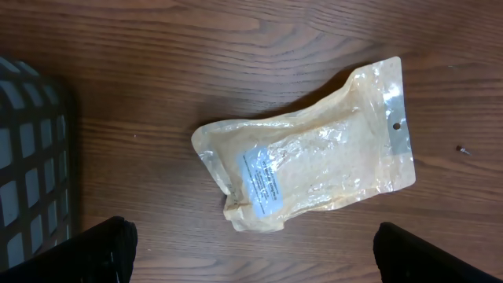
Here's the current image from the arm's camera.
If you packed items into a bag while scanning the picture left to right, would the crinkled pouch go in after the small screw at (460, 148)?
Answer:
no
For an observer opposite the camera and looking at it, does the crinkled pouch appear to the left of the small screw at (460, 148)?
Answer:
no
